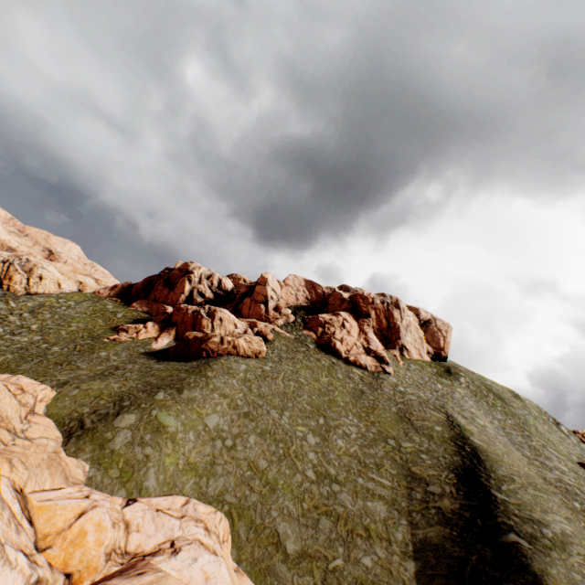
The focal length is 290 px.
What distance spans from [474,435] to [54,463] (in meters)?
36.0

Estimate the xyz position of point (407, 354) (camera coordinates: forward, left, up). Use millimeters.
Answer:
(53875, -21129, -11364)

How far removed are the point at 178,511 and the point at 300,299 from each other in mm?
44555

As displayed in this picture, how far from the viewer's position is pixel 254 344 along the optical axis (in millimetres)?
36312

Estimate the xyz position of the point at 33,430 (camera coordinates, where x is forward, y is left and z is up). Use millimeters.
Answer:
(16844, 14923, -7922)

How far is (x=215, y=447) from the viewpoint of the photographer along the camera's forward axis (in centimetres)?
2169

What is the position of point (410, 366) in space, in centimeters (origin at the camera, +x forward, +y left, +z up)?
(5028, -2035, -1265)

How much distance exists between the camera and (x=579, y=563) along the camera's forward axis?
15.6m

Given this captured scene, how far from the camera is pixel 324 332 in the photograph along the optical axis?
4800 cm

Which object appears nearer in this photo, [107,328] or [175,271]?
[107,328]

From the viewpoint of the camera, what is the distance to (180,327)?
137 ft

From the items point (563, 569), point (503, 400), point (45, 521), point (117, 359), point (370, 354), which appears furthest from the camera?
point (503, 400)

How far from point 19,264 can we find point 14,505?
2024 inches

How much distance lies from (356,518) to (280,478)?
5.62m

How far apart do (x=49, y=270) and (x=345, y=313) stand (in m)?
50.0

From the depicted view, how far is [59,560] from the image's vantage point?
859cm

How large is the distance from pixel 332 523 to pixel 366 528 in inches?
85.9

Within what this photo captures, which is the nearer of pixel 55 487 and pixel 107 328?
pixel 55 487

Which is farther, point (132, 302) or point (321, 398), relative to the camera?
point (132, 302)

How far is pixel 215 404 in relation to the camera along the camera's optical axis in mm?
25547

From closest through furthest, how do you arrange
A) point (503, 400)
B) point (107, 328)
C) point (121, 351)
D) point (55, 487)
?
point (55, 487)
point (121, 351)
point (107, 328)
point (503, 400)

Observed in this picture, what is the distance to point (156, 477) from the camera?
58.4ft

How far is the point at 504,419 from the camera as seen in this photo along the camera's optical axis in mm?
44875
